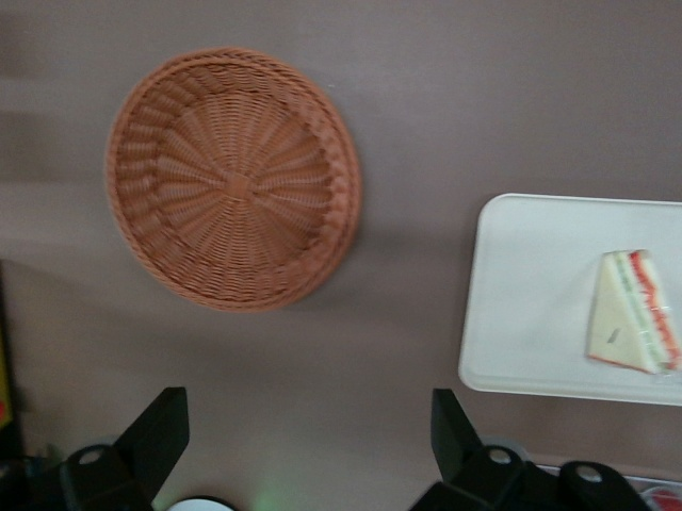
How far into the scene is the tray seen at (522, 297), counting from the camera (mm)? 526
How far into the scene is the sandwich seen at (635, 315), counting from the camera (mm)? 480
How far into the scene is the surface at (281, 279), counting from the camera (mm)? 513
How far into the scene is the basket seen at (234, 176), counting from the camera (mm)? 498
How far into the scene is the surface at (279, 400), counting from the camera (mm)? 596
